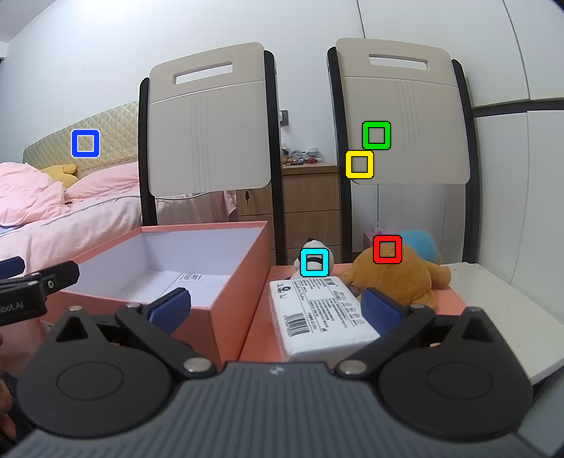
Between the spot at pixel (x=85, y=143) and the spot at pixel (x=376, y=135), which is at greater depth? the spot at pixel (x=85, y=143)
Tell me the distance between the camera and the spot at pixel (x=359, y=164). 498mm
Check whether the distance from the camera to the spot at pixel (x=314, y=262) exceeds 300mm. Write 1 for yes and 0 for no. 1
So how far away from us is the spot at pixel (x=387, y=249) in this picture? 317mm
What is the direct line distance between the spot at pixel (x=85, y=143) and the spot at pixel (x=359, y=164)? 1614mm
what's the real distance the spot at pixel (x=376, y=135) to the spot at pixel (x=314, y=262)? 305mm
